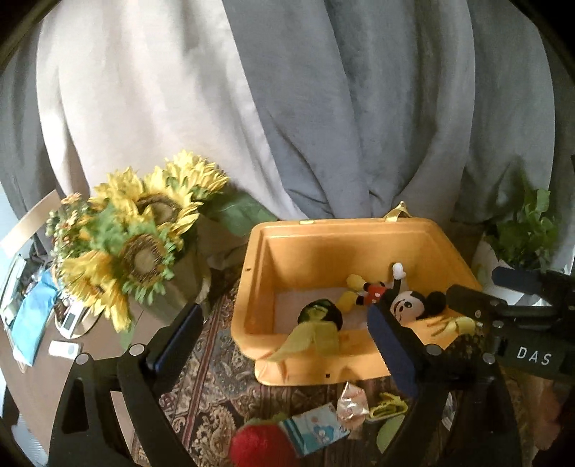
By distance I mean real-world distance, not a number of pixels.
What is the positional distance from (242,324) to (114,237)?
0.149 m

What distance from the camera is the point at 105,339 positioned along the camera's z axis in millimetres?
312

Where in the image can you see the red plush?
[262,447]

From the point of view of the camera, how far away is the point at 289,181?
1.329ft

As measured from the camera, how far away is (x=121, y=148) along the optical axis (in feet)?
0.881

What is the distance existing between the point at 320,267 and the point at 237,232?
5.74 inches

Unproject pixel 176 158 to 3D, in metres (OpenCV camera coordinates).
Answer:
(-0.161, -0.128, 0.284)

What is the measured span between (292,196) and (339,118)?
0.208 metres

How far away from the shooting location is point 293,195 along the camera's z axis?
42.5 cm

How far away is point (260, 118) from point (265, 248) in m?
0.221

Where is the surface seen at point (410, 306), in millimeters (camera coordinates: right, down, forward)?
(179, 90, 270)

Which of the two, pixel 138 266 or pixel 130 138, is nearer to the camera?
pixel 138 266

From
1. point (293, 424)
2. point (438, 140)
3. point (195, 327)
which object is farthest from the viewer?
point (438, 140)

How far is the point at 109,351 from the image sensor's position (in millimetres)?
291

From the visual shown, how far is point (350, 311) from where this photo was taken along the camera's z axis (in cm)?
33.5

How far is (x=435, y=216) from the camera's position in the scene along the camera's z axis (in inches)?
11.89

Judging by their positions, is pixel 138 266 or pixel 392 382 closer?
pixel 138 266

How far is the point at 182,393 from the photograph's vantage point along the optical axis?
0.250 metres
